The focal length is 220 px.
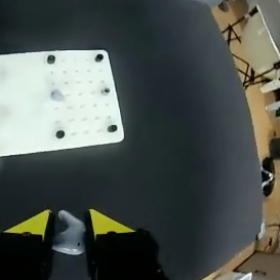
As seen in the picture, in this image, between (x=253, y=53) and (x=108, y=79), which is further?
(x=253, y=53)

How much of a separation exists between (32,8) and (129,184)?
1.160 ft

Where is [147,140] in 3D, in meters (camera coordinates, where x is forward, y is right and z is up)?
(0.366, 0.014, 0.000)

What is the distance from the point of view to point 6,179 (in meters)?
0.25

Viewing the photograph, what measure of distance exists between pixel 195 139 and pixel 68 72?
263 millimetres

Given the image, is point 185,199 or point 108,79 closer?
point 108,79

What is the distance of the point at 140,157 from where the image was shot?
354 millimetres

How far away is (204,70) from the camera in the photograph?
0.47 m

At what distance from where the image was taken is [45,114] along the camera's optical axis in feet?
0.94

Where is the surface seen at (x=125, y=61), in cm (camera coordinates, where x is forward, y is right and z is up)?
(37.0, -2.1, 14.0)

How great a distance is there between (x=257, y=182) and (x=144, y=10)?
1.641 ft

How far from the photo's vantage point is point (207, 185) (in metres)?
0.42

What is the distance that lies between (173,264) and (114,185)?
202mm

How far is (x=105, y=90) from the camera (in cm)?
33.0

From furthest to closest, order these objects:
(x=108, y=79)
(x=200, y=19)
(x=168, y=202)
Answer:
(x=200, y=19) → (x=168, y=202) → (x=108, y=79)

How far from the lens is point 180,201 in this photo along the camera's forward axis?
0.38 meters

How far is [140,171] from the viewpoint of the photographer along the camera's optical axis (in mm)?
352
